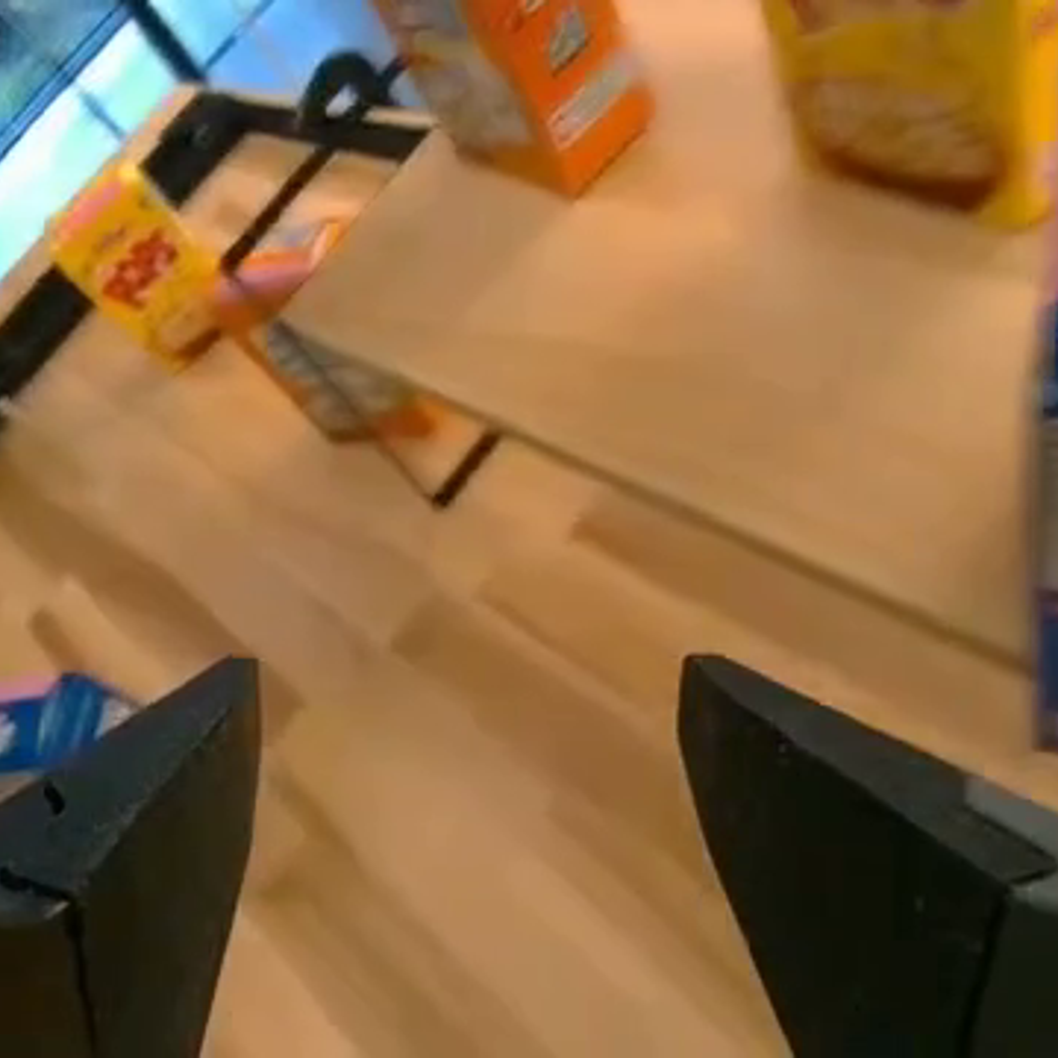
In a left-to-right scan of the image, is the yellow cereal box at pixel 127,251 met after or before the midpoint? Before.
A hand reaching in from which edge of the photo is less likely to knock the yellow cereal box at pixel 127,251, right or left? Right.
